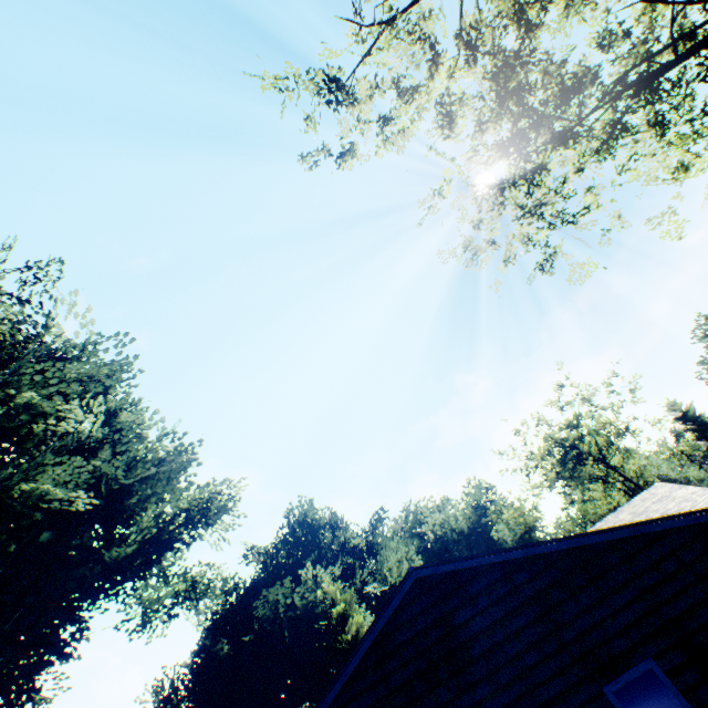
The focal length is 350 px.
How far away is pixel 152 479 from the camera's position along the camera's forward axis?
89.2ft

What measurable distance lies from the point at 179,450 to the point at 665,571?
3251 cm

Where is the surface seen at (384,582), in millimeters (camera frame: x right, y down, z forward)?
(3607, 27083, 41969)

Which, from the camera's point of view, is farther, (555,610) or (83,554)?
(83,554)

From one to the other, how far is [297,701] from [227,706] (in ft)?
21.6

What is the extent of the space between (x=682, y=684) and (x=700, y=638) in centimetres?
82

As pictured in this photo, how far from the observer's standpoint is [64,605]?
82.2 feet

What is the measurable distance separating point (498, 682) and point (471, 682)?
20.4 inches

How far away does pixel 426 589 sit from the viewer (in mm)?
8305

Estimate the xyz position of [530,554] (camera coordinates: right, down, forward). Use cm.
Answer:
(369, 420, 741)

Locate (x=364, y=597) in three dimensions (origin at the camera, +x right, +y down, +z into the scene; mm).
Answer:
(1355, 31460, 45656)

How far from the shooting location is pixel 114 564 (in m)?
24.1

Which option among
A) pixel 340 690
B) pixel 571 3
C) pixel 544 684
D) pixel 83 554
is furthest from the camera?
pixel 83 554

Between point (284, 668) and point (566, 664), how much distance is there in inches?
1511

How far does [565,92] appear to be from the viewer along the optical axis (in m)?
11.2

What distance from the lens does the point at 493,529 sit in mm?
78188

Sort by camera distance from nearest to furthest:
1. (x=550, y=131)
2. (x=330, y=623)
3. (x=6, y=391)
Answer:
(x=550, y=131) < (x=6, y=391) < (x=330, y=623)

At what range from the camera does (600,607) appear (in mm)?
6930

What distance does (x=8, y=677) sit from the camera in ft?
77.4

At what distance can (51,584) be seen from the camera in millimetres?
20734

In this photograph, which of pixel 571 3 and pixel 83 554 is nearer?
pixel 571 3

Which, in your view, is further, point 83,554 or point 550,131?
point 83,554

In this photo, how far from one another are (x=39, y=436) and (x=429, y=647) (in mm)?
23138
